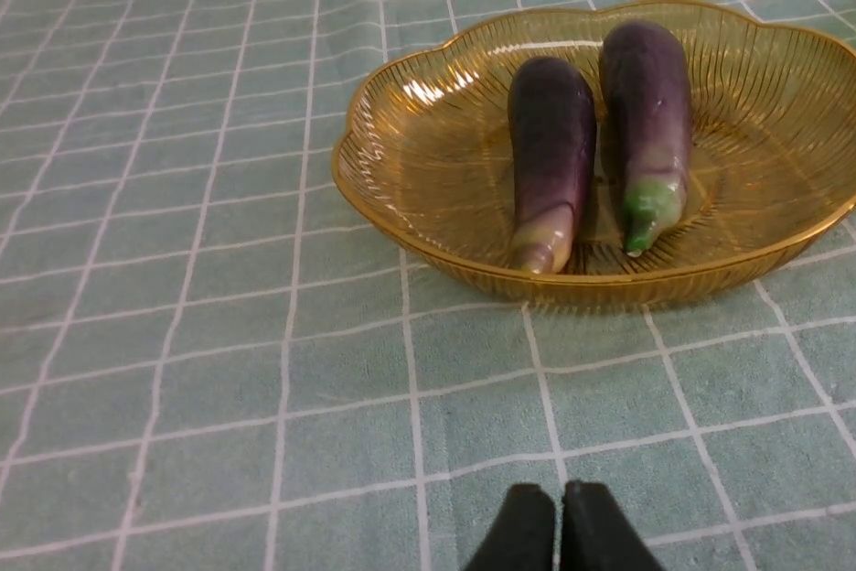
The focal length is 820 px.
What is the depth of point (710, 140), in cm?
41.4
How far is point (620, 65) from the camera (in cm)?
40.1
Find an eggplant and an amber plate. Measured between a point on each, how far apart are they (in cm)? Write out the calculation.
Eggplant: at (643, 56), depth ≈ 39.5 cm
Amber plate: at (797, 124), depth ≈ 40.4 cm
Offset in the image plane ≈ 8.2 cm
Depth offset = 40.4 - 39.5 = 0.9 cm
Straight-line distance = √(offset in the image plane² + depth offset²) = √(8.2² + 0.9²) = 8.2 cm
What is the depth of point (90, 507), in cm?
27.5
